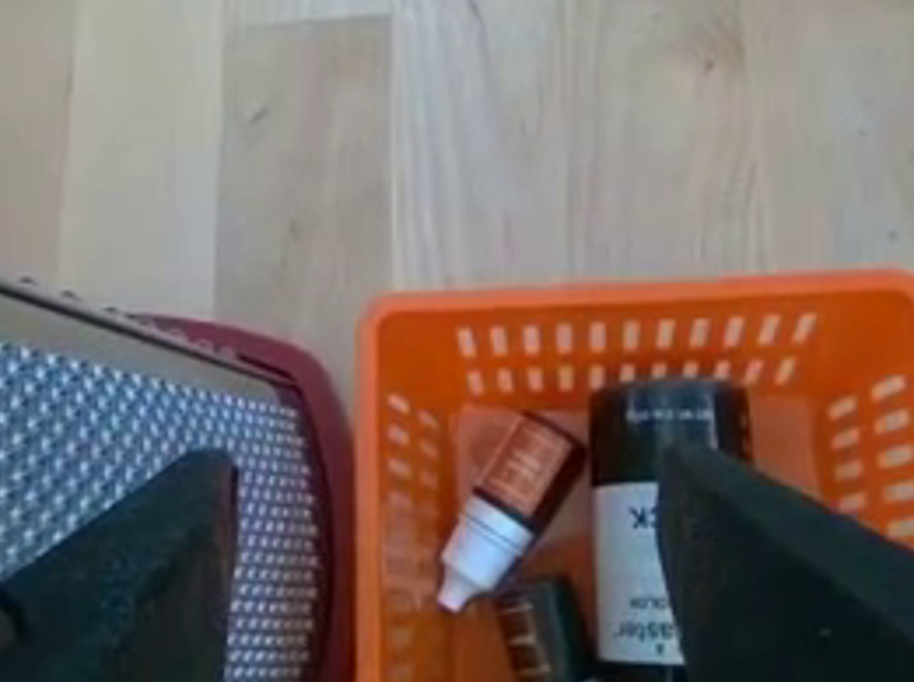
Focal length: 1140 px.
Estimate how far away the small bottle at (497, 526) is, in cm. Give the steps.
Actual size ≈ 4.8 cm
Edges: (449, 606), (558, 426)
Apparent size = √((558 − 449)² + (606 − 426)²) = 210 px
Distance from the camera = focal length × actual size ÷ apparent size = 1140 × 4.8 ÷ 210 = 26.1 cm
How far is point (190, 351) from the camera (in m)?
0.220
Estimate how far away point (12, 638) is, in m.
0.067
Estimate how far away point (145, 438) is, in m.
0.185
